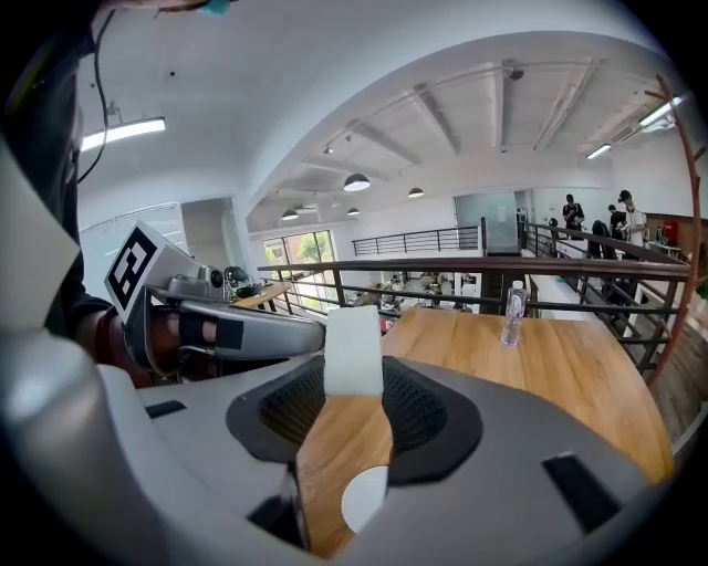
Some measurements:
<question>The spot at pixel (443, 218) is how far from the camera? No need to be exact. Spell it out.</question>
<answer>seventeen feet</answer>
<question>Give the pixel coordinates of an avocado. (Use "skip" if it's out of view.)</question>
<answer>skip</answer>
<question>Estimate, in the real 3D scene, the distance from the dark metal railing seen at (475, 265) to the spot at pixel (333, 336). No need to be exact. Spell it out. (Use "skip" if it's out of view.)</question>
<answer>three feet</answer>
